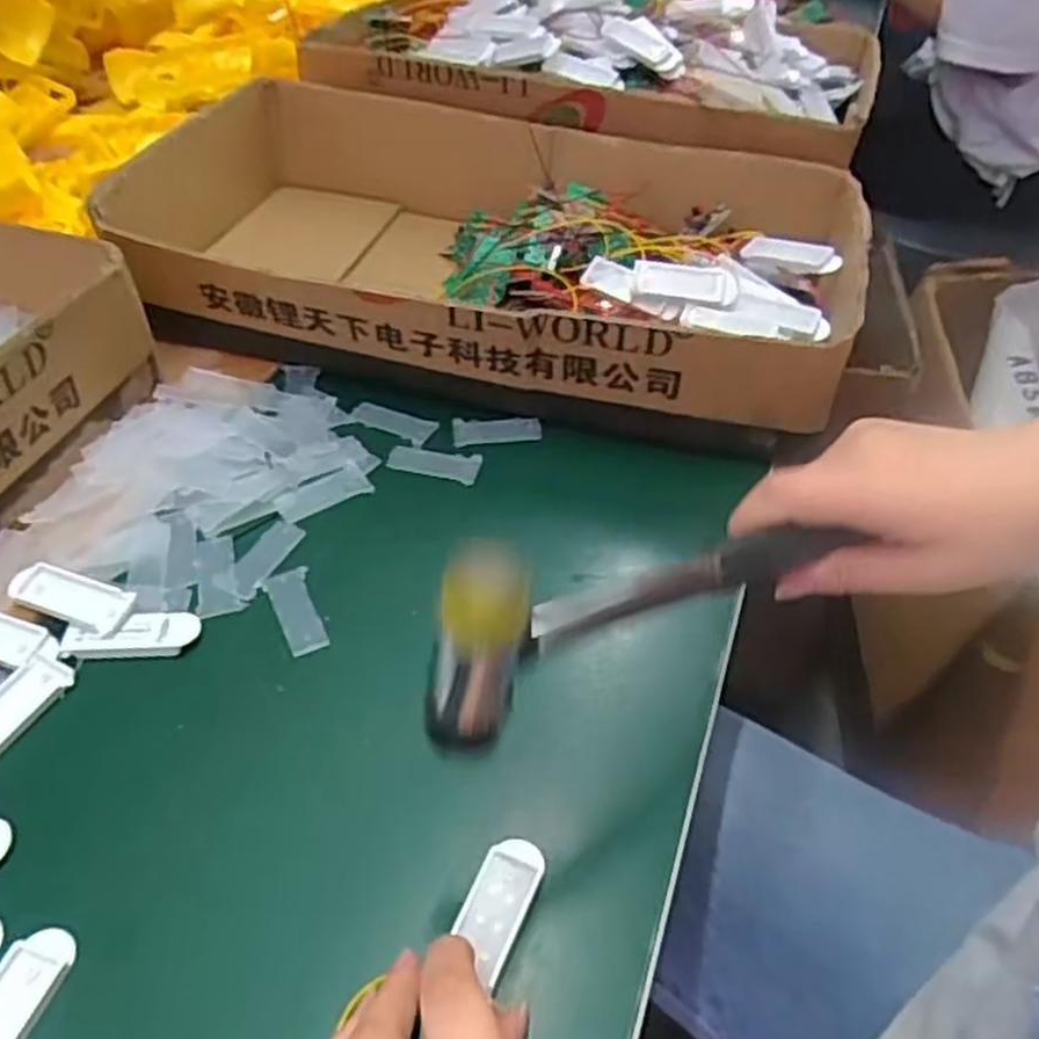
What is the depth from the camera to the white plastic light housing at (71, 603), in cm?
38.1
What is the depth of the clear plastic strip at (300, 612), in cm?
38.8
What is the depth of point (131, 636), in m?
0.37
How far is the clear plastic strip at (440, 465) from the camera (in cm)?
46.3
